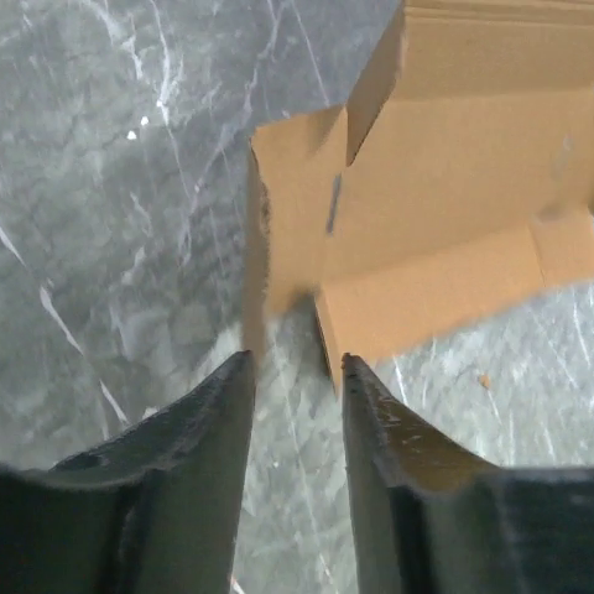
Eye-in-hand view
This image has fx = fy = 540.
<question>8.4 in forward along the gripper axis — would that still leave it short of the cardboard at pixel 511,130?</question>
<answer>no</answer>
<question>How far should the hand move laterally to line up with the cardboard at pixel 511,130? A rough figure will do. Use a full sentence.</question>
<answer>Measured sideways from the fingers, the position of the cardboard at pixel 511,130 is 4 in to the right.</answer>
